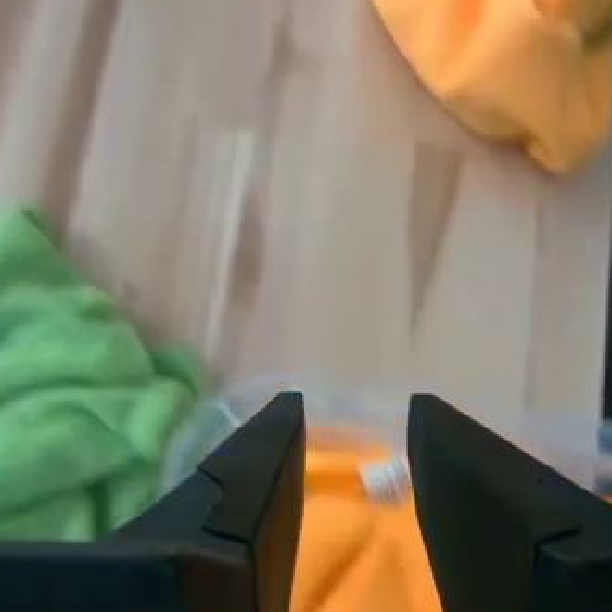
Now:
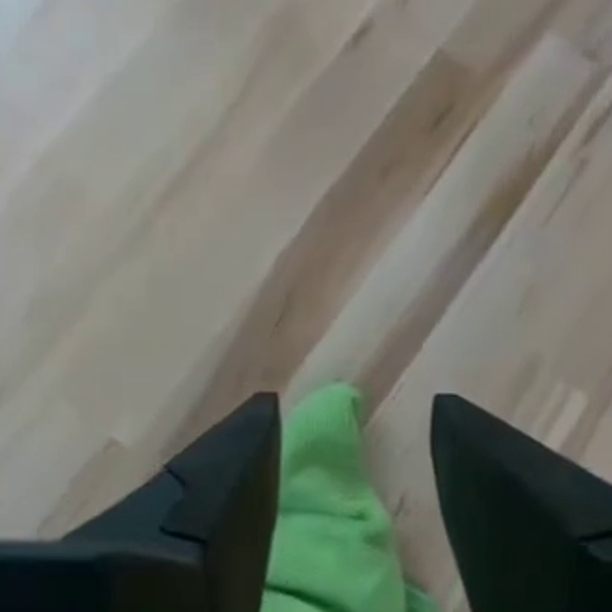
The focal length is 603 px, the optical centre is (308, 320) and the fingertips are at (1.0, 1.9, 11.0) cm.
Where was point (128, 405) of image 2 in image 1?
out of view
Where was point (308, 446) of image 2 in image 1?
[1, 265]
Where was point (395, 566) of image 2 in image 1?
[125, 330]
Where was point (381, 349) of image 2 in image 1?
[48, 166]
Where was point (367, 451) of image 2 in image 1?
[77, 259]
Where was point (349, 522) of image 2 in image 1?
[63, 311]
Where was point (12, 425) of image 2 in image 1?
out of view
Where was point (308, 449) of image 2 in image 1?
[4, 265]
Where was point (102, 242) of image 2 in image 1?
out of view
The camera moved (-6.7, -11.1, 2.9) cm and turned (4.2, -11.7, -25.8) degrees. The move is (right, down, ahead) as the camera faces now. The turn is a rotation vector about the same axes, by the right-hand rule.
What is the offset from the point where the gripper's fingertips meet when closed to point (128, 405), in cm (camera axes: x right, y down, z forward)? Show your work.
In image 1: out of view, so can't triangulate
Depth ~ 30.3 cm
Right of the camera = (x - centre x) * depth / focal length = (128 - 308) * 30.3 / 603 = -9.0 cm
Down from the camera = (y - centre y) * depth / focal length = (405 - 320) * 30.3 / 603 = 4.3 cm
From the fingertips = (right, down, depth) - fingertips = (-9.0, 4.3, 30.3) - (1.0, 1.9, 11.0) = (-10.0, 2.4, 19.3) cm
Would the fingertips close on that exact spot? no
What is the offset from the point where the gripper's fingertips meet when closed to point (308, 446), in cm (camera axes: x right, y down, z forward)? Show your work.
In image 1: (1, 265)
Lens distortion: small
Corrected for the turn = (1, 265) rotated by (-4.2, 11.7, 25.8) degrees = (181, 219)
Parallax in y = 219 - 446 = -227 px
Pixels from centre = 219 - 320 = -101 px
Depth = (focal length * move down - pixels from centre * move ahead) / parallax = (603 * (-11.1) - (-101) * 2.9) / (-227) = (-6693.3 - (-292.9)) / (-227) = -6400.4 / (-227) = 28.2 cm
Right of the camera = (x - centre x) * depth / focal length = (308 - 308) * 28.2 / 603 = 0.0 cm
Down from the camera = (y - centre y) * depth / focal length = (446 - 320) * 28.2 / 603 = 5.9 cm
From the fingertips = (right, down, depth) - fingertips = (0.0, 5.9, 28.2) - (1.0, 1.9, 11.0) = (-1.0, 4.0, 17.2) cm
Would the fingertips close on that exact spot? no
